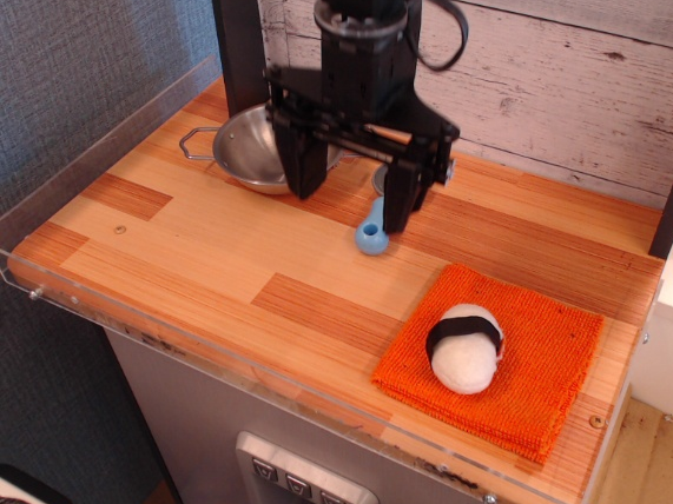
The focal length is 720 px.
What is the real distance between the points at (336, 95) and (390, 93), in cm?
2.5
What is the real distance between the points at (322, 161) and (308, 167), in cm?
1.5
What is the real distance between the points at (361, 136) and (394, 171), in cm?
2.8
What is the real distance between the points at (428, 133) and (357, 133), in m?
0.043
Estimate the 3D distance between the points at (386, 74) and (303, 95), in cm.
4.4
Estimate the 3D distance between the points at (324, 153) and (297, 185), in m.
0.025
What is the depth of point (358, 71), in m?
0.311
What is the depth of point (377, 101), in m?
0.321
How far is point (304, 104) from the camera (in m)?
0.354
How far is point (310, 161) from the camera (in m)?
0.374
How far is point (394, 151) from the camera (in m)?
0.339
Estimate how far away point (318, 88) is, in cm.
34.1
